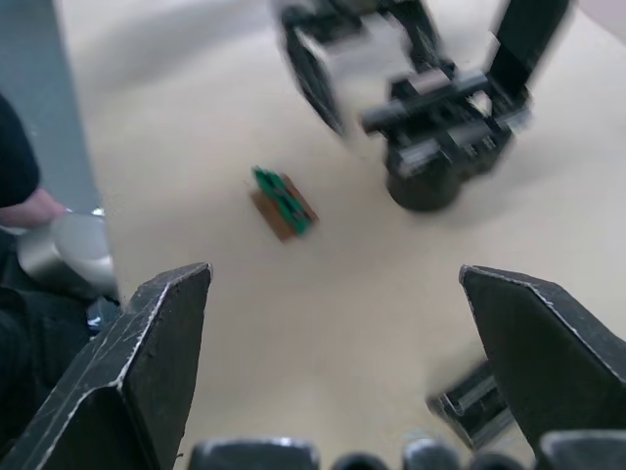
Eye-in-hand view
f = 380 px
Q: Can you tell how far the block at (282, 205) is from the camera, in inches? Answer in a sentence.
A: Along the camera's viewing axis, the block at (282, 205) is 9.1 inches out.
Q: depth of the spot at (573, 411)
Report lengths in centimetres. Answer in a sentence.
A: The estimated depth of the spot at (573, 411) from the camera is 6.5 centimetres.
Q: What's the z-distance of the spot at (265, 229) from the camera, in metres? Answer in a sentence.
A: The range from the camera to the spot at (265, 229) is 0.233 metres.
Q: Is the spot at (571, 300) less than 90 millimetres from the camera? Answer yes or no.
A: Yes
